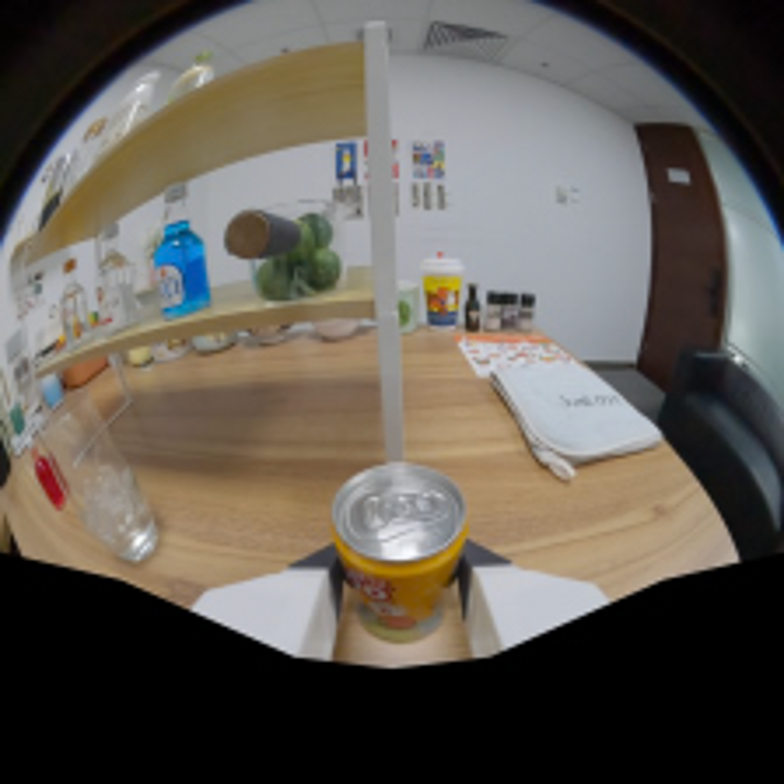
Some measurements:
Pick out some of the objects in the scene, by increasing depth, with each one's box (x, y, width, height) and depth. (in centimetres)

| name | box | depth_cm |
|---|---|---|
| green fruit | [301, 214, 31, 34] | 14.0 |
| green fruit | [287, 220, 28, 46] | 14.1 |
| green fruit | [256, 256, 38, 45] | 14.5 |
| blue liquid bottle | [154, 182, 56, 136] | 14.6 |
| green fruit | [304, 248, 39, 42] | 15.3 |
| wooden shelf | [35, 266, 339, 112] | 16.6 |
| white cloth bag | [490, 360, 172, 120] | 29.6 |
| spice jar | [483, 290, 21, 42] | 58.2 |
| spice jar | [500, 294, 18, 38] | 58.4 |

